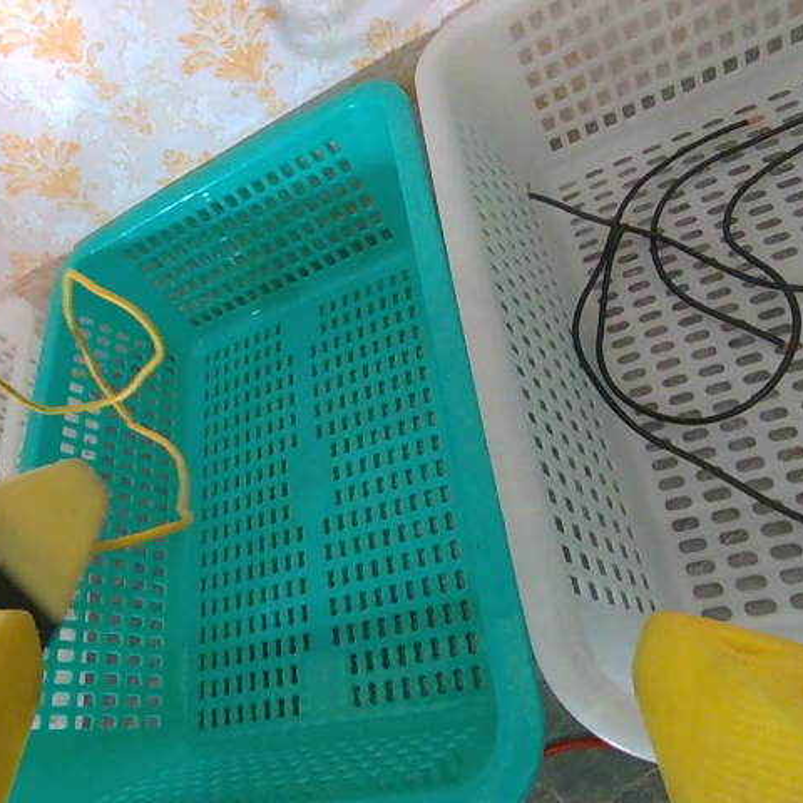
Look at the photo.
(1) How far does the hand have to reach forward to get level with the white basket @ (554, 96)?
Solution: 13.1 in
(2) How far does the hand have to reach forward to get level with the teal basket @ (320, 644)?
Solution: 7.3 in
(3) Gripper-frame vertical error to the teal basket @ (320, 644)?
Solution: Down: 7.8 in
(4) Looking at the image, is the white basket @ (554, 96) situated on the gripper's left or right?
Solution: Right
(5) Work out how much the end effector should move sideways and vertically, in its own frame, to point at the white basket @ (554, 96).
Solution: Right: 4.8 in; up: 2.5 in
